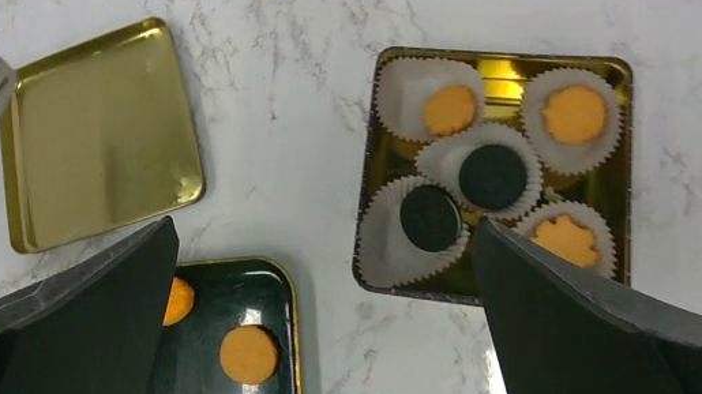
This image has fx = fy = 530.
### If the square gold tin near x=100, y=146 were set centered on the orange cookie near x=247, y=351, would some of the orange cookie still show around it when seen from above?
No

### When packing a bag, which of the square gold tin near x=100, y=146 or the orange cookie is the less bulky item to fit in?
The orange cookie

